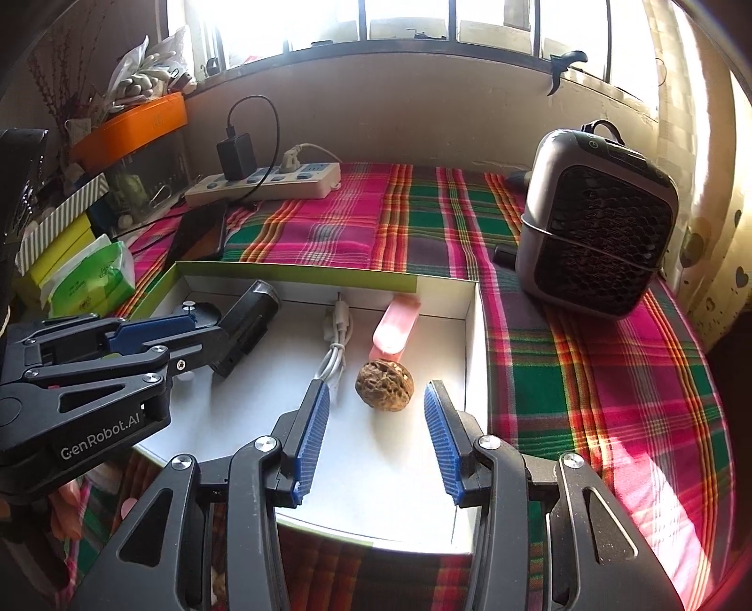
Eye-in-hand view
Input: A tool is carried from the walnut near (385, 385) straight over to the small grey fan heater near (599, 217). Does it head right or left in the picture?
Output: right
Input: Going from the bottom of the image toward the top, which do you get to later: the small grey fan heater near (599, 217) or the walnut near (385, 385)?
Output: the small grey fan heater
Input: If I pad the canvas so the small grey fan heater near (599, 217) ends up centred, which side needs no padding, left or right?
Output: left
